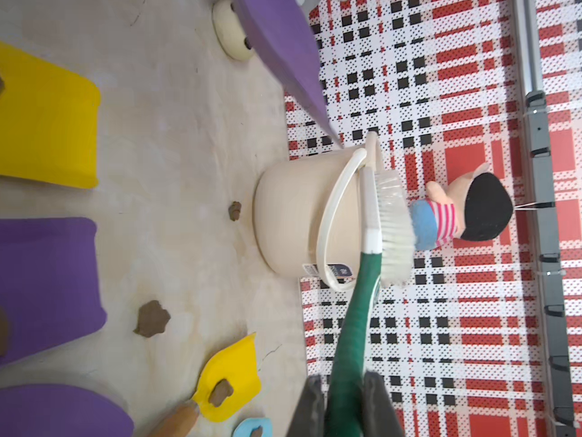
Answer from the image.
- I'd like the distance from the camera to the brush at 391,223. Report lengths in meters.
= 0.152
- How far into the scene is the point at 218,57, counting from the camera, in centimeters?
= 41.7
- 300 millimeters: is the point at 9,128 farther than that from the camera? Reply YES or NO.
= NO
